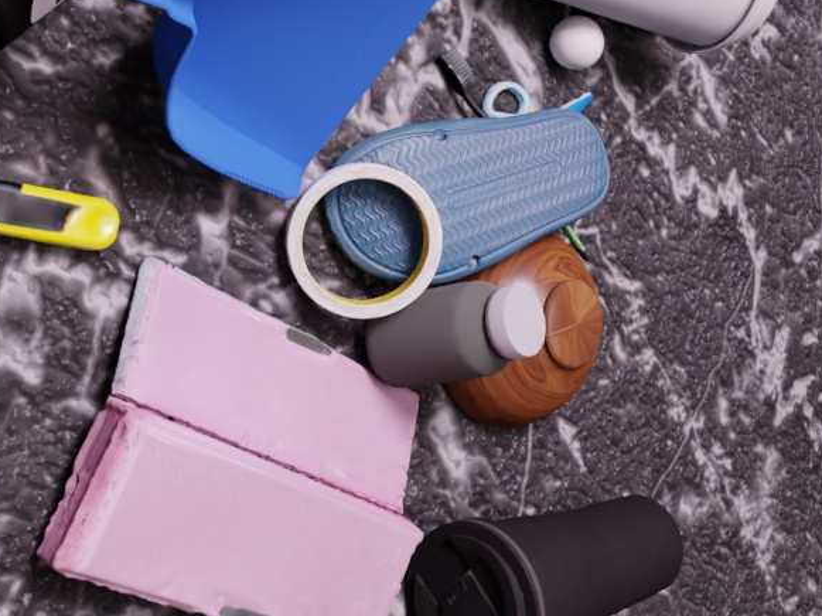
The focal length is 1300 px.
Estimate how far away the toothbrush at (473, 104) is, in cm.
91.4
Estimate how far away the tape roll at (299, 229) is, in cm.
78.8
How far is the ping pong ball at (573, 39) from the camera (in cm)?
96.6
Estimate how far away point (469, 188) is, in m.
0.830
